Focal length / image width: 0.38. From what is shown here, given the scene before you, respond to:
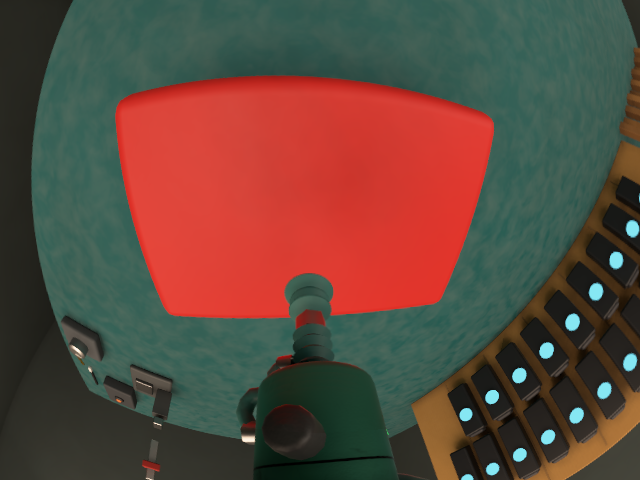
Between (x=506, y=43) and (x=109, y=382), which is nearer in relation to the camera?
(x=506, y=43)

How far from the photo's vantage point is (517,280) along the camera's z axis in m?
0.535

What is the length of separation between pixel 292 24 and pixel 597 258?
94.7 cm

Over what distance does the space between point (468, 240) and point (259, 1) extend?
1.725 feet

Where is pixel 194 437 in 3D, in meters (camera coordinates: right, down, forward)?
(-1.075, 1.691, 1.422)

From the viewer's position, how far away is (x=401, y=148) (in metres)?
0.163

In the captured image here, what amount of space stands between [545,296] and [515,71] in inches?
28.25

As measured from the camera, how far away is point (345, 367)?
0.064m

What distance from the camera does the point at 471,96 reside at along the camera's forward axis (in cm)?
28.4

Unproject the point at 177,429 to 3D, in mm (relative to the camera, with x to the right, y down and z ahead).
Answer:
(-1214, 1615, 1395)

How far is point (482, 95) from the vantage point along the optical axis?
0.929ft

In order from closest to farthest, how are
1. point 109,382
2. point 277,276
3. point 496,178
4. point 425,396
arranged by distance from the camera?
point 277,276 < point 496,178 < point 109,382 < point 425,396

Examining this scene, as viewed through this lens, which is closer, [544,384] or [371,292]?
[371,292]

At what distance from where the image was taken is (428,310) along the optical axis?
51.4 cm

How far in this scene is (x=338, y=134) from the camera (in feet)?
0.504

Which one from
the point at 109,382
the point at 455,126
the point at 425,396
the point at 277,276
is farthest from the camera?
the point at 425,396

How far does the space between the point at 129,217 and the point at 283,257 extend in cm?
30.1

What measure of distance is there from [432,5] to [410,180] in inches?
11.90

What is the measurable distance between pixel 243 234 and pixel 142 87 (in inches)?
10.63

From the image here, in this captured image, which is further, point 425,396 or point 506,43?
point 425,396

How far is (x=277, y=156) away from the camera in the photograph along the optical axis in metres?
0.156

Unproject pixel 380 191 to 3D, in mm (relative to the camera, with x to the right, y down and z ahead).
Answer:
(46, -37, 179)

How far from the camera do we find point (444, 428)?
672 millimetres
